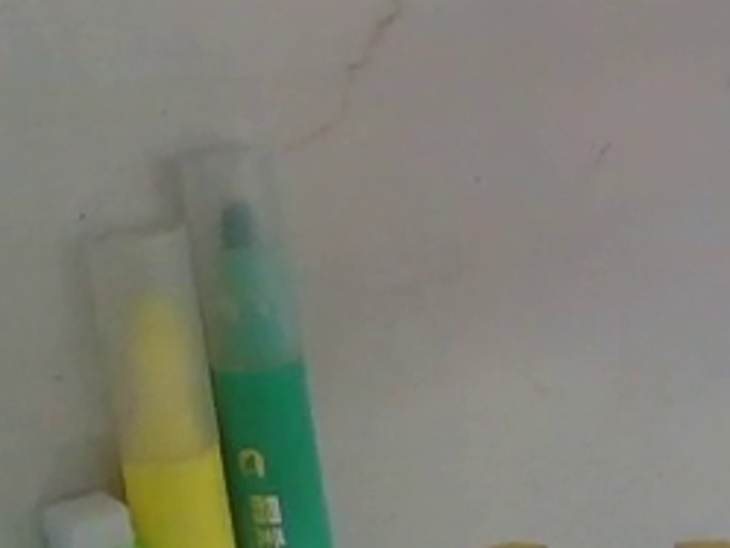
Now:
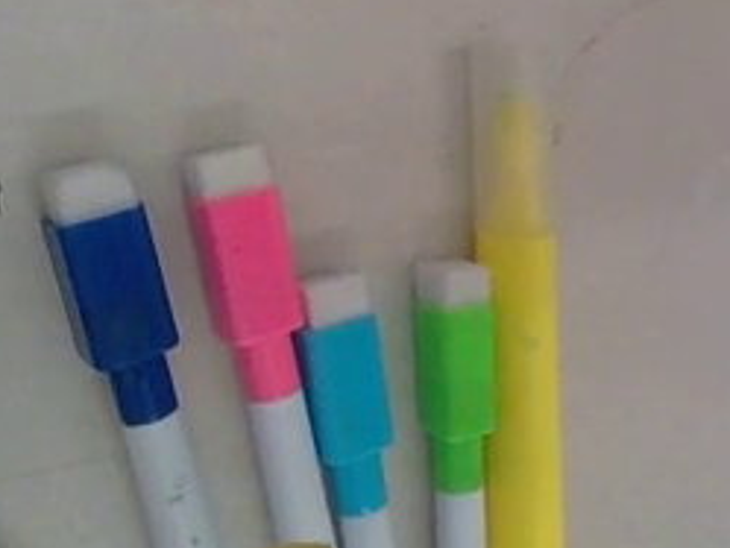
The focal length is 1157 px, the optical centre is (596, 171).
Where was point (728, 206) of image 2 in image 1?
[443, 348]
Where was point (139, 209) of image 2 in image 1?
out of view
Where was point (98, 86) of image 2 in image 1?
out of view
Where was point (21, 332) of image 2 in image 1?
out of view
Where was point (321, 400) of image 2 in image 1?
out of view
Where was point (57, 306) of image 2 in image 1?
out of view
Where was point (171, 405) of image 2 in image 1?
out of view
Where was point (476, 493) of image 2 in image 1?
out of view
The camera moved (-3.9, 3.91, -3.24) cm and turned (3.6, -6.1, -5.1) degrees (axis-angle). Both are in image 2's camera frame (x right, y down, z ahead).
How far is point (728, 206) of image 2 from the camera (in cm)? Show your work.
Same point in image 1: (443, 348)
Lens distortion: small
Without the rotation = (443, 348) rotated by (-3.6, 6.1, 5.1) degrees = (548, 412)
Shift in y = 412 - 206 = 206 px
Pixels from centre = 412 - 171 = 241 px
Depth = (focal length * move down - pixels from centre * move ahead) / shift = (1157 * 3.91 - 241 * (-3.24)) / 206 = (4523.87 - (-780.84)) / 206 = 5304.71 / 206 = 25.8 cm
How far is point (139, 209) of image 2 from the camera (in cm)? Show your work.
Same point in image 1: out of view, so can't triangulate
Depth ≈ 17.1 cm
